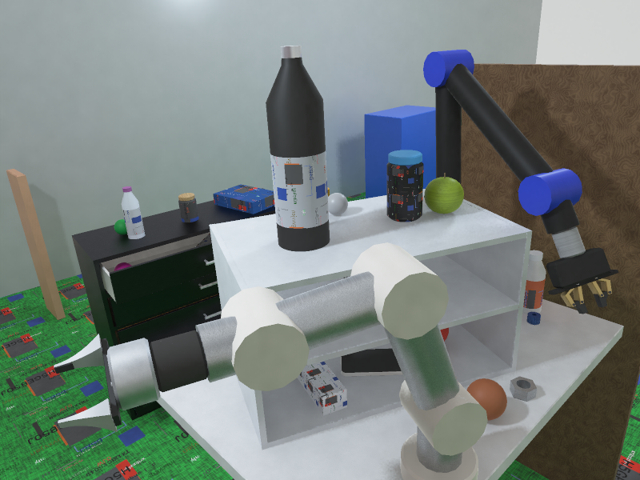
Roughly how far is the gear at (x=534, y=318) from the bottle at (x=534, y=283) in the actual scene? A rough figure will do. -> 3 inches
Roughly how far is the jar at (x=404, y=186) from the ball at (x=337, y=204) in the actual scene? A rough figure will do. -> 5 inches
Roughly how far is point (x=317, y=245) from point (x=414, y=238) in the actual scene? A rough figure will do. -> 6 inches
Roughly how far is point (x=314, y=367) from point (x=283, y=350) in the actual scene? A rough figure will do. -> 15 inches
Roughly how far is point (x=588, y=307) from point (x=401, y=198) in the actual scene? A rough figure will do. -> 29 inches
